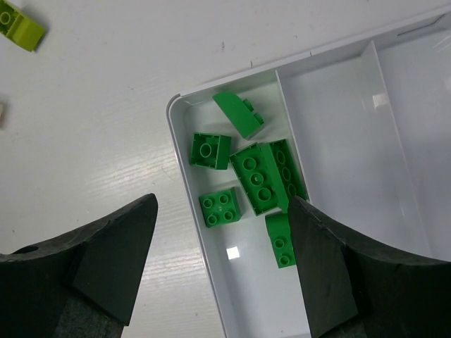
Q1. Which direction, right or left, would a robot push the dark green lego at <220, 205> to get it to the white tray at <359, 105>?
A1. right

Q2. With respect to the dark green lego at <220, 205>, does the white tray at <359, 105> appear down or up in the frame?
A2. up

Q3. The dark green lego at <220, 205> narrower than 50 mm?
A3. yes

